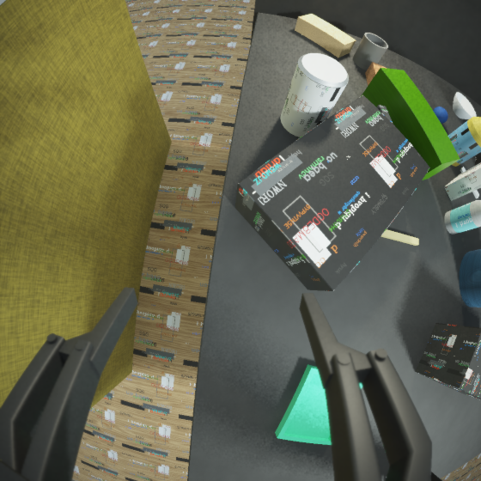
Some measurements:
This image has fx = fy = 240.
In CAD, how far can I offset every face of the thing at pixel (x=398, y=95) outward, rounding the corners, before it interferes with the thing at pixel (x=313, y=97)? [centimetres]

12.1

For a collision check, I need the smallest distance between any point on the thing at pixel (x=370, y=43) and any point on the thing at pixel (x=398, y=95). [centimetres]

8.4

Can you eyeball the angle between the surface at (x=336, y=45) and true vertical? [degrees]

1

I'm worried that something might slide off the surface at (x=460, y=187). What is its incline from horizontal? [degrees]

90

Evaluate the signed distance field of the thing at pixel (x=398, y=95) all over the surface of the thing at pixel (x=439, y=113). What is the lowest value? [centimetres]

13.2

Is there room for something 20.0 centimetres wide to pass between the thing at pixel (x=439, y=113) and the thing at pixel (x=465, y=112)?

nope

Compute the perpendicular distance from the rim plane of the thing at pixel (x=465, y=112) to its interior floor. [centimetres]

3.5

